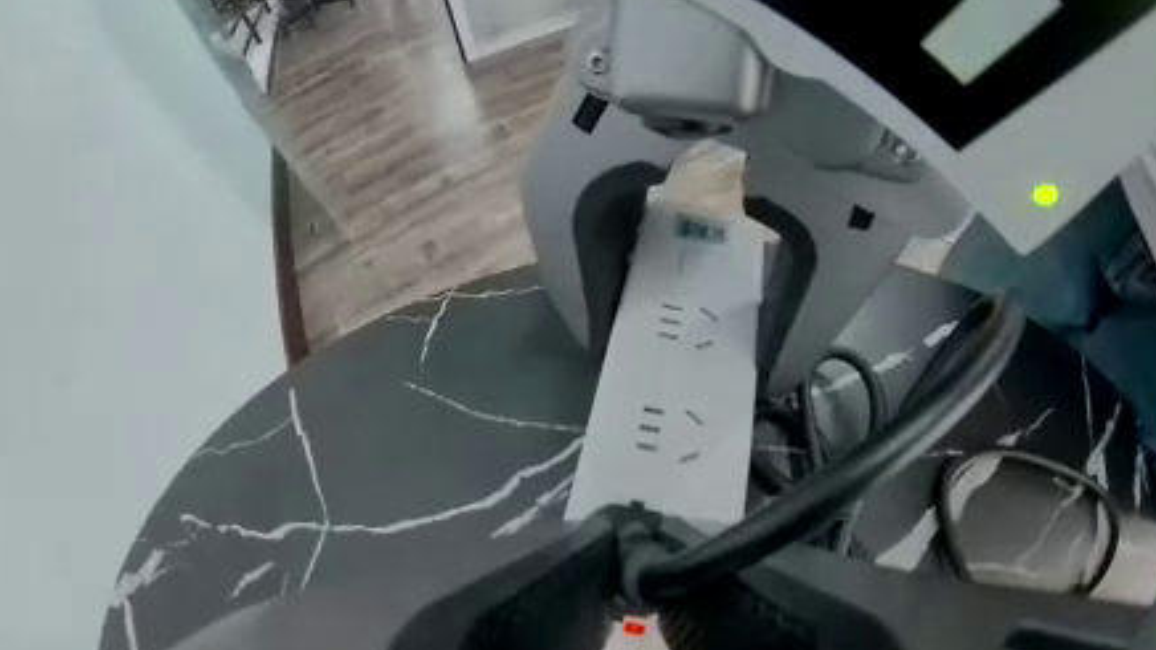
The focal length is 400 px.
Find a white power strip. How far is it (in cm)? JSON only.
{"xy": [666, 444], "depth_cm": 12.7}
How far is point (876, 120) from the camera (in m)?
0.06
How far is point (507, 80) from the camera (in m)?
1.55
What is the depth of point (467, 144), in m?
1.33
